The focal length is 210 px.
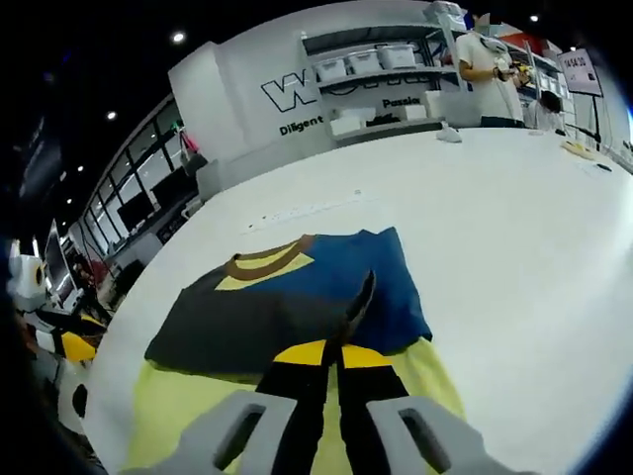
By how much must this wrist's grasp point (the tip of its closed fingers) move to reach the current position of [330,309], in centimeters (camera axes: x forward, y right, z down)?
(5.4, -0.9, -0.1)

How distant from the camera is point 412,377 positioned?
11.4 centimetres

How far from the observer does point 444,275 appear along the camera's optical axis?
0.579 feet

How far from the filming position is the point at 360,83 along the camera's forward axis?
188.1cm

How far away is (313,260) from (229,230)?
0.979ft

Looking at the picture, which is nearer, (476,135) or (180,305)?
(180,305)

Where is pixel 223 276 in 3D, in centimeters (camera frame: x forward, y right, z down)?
(28.5, -15.9, 4.3)

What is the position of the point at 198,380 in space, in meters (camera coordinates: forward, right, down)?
(0.150, -0.132, 0.135)

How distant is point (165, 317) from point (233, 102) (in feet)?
8.276

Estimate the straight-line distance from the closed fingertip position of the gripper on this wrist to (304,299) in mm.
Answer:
80

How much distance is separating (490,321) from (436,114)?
2.226m

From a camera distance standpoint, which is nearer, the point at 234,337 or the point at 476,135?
the point at 234,337

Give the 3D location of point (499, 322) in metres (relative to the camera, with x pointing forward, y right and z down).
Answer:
(0.117, 0.137, 0.059)

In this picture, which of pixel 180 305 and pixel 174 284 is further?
pixel 174 284

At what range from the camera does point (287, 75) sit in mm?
1799

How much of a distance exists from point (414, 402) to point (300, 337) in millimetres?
127

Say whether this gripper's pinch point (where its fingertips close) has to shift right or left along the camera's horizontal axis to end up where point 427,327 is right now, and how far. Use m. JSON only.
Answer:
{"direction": "right", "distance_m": 0.059}

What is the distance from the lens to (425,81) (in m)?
1.794

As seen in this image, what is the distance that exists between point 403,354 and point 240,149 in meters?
2.532

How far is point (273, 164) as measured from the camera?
3.245 feet

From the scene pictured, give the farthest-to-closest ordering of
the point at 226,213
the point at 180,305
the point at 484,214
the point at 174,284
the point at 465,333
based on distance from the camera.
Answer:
the point at 226,213, the point at 174,284, the point at 180,305, the point at 484,214, the point at 465,333

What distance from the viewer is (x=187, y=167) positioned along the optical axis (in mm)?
1962

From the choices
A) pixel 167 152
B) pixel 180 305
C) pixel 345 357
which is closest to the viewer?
pixel 345 357

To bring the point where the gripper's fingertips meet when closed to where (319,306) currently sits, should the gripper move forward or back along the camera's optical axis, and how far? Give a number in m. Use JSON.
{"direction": "forward", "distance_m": 0.059}

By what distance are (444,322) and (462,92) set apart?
94.15 inches

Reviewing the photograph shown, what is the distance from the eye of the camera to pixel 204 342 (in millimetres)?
187

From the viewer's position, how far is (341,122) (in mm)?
1665
